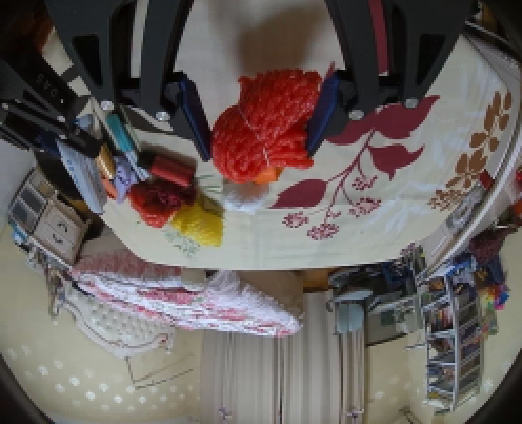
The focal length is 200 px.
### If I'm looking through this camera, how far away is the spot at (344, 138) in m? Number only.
0.191

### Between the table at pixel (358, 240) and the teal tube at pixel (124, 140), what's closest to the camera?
teal tube

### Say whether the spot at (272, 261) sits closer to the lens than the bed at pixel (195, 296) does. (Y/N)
Y

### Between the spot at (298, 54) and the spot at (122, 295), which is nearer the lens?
spot at (298, 54)

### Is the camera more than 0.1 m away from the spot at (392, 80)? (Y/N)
N

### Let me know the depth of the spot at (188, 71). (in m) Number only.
0.139

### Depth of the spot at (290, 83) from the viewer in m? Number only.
0.085

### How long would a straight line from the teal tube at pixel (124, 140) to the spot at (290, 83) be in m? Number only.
0.194

